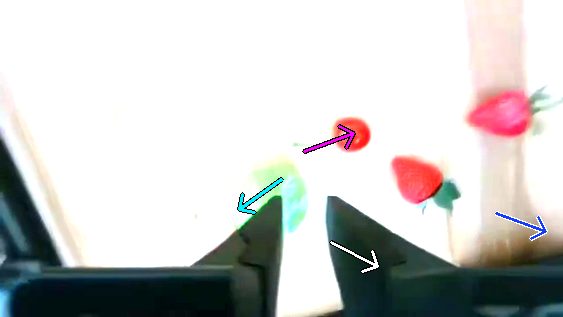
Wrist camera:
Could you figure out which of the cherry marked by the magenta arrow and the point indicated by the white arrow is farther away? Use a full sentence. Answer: Of the cherry marked by the magenta arrow and the point indicated by the white arrow, the more distant from the viewpoint is the cherry marked by the magenta arrow.
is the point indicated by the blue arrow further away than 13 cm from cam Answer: yes
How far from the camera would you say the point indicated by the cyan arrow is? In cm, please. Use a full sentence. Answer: From the lens, the point indicated by the cyan arrow is about 18.9 cm away.
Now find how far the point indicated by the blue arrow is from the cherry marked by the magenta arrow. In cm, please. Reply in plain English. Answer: Straight-line distance, the cherry marked by the magenta arrow to the point indicated by the blue arrow: 19.4 cm.
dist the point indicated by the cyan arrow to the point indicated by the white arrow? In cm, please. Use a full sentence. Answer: The direct distance between the point indicated by the cyan arrow and the point indicated by the white arrow works out to 13.5 cm.
